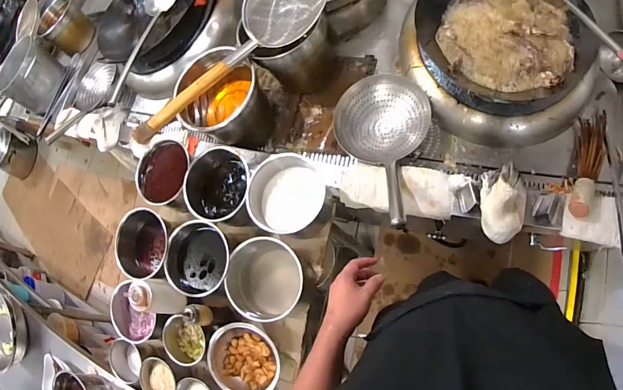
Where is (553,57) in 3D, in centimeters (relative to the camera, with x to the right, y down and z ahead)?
(52.7, -29.1, 71.7)

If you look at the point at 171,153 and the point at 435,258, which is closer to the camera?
the point at 171,153

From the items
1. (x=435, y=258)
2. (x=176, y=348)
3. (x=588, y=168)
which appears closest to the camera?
(x=588, y=168)

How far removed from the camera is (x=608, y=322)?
90.3 cm

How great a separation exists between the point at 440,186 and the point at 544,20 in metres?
0.467

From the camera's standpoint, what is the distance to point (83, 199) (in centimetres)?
200.9

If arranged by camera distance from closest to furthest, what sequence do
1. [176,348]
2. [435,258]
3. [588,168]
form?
1. [588,168]
2. [176,348]
3. [435,258]

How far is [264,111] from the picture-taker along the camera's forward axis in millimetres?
1002

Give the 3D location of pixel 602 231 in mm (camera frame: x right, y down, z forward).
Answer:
(598, 104, 674)

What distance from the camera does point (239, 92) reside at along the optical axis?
1013mm

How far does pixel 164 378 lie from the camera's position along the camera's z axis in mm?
836

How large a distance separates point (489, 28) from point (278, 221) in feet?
2.137

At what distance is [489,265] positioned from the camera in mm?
1344

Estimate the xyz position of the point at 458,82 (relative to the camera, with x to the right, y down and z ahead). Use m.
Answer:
(0.320, -0.243, 0.803)

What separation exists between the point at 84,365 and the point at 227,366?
1.576 feet

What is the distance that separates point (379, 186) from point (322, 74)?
0.350 metres

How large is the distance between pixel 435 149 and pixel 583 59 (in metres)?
0.423

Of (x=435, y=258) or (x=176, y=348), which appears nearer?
(x=176, y=348)

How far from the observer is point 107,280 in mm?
1824

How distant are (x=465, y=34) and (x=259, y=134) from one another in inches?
22.01

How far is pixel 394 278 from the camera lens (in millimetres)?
1478

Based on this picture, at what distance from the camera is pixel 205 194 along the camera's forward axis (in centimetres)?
94.5
